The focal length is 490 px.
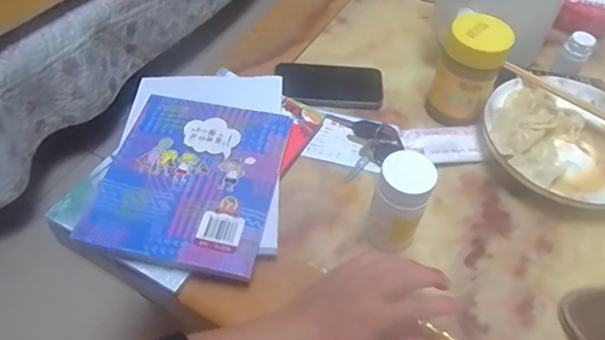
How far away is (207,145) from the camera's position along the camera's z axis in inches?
21.64

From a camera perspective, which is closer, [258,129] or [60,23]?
[258,129]

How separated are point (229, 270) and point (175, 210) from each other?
85 millimetres

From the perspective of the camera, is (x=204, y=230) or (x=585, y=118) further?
(x=585, y=118)

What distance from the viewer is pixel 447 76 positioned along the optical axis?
0.59 metres

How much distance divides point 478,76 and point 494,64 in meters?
0.02

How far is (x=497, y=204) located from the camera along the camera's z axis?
0.56 metres

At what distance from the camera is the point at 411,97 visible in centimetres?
67.0

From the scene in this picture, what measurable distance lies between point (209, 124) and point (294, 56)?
195mm

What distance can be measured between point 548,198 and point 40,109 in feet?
2.94

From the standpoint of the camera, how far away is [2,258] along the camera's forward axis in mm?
980

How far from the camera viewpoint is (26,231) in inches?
39.68

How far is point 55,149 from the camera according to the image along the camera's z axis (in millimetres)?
1053

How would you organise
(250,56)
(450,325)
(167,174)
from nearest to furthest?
1. (450,325)
2. (167,174)
3. (250,56)

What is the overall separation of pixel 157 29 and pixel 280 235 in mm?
812

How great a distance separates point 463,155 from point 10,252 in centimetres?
88.8

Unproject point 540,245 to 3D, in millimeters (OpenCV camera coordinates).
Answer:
(256, 81, 528)

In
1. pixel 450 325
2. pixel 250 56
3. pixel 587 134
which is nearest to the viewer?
pixel 450 325

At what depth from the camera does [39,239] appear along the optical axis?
0.98 meters

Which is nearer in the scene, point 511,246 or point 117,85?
point 511,246

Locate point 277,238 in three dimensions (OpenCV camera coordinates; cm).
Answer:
(-2.5, 7.0, 50.3)

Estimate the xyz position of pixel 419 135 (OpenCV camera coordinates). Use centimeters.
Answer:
(14.3, -4.3, 60.3)

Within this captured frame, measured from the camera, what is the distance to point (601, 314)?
475 mm
